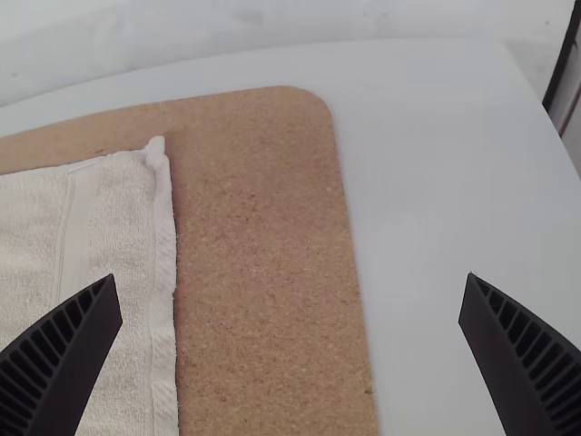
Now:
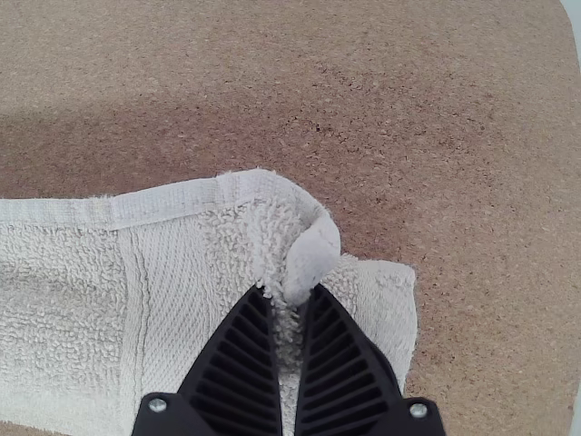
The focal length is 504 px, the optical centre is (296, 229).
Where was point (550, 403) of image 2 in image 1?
[343, 390]
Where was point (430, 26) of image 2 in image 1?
[210, 164]
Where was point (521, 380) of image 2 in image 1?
[306, 376]
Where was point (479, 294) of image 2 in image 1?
[256, 324]
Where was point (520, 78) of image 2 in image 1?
[279, 174]
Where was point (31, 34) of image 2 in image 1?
out of view
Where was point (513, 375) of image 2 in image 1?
[298, 373]
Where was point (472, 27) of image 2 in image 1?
[241, 153]
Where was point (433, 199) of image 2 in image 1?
[214, 273]
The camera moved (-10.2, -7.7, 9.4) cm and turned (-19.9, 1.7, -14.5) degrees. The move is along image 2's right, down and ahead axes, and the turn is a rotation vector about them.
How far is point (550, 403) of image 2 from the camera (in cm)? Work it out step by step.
Match in image 1: (343, 390)
Lens distortion: too large to triangulate
Depth ≈ 17.4 cm
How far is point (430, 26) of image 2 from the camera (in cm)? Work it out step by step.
Match in image 1: (210, 164)
Lens distortion: too large to triangulate
Depth ≈ 20.5 cm
